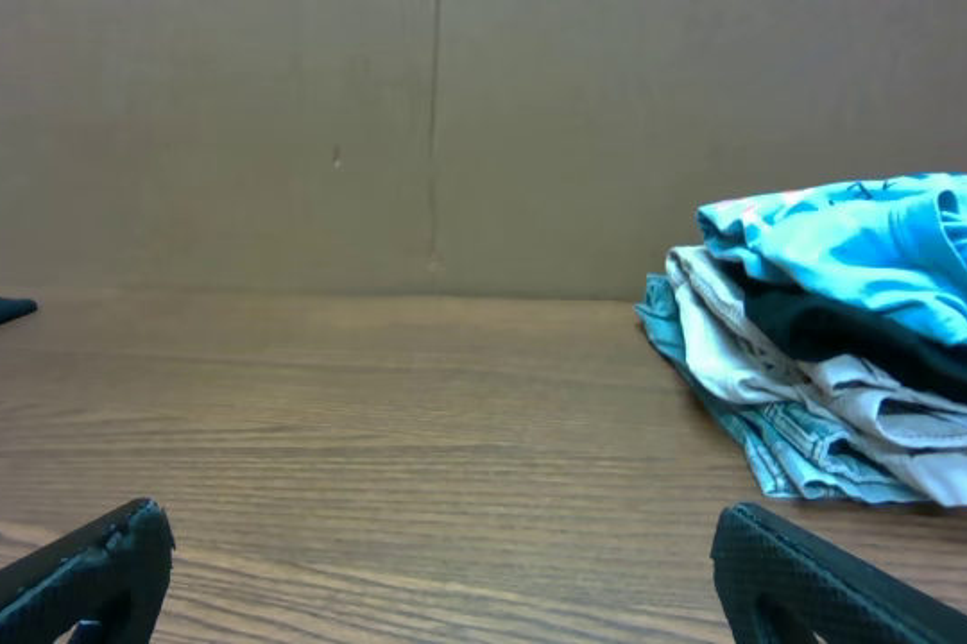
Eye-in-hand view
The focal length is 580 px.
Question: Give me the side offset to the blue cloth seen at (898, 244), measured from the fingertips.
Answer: right: 24.1 centimeters

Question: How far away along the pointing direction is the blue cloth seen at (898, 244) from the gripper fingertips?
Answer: approx. 22.5 centimeters

